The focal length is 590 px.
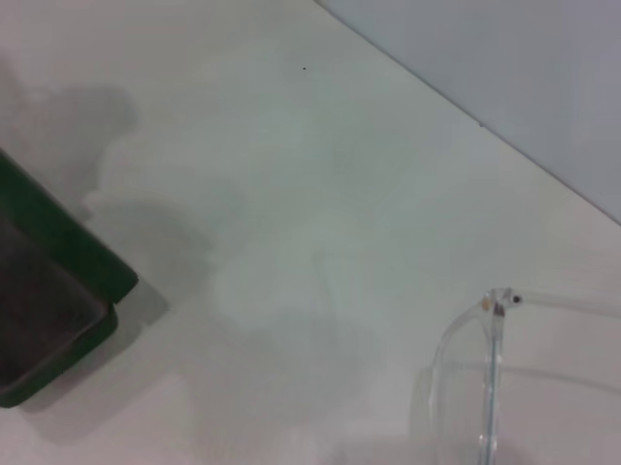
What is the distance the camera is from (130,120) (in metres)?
0.406

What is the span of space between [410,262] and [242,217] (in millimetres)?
109

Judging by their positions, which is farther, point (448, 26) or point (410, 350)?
point (448, 26)

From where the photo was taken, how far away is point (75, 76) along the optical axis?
0.427 meters

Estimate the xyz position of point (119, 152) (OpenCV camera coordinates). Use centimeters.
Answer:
(-12.9, -5.3, 38.5)

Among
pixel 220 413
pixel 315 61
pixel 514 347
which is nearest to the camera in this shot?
pixel 220 413

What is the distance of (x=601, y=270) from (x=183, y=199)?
0.272 metres

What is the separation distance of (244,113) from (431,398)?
241mm

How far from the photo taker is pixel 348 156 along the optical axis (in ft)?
1.369

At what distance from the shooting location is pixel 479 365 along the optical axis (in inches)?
12.73

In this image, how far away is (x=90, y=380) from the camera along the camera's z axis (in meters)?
0.285

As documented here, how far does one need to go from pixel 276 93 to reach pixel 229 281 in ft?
0.588

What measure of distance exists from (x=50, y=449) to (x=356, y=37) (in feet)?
1.305

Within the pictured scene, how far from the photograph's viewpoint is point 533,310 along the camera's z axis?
354 mm

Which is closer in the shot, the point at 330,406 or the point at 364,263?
the point at 330,406

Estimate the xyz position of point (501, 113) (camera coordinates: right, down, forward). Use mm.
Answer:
(136, -89, 438)

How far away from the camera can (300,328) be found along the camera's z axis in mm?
321

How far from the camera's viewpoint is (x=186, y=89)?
437mm

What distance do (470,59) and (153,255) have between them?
26.7cm

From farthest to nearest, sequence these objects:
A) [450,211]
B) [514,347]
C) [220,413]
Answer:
[450,211], [514,347], [220,413]

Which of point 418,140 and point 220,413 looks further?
point 418,140

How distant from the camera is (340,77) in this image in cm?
47.7

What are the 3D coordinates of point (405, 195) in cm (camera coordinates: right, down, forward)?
(6.0, -2.7, 40.1)
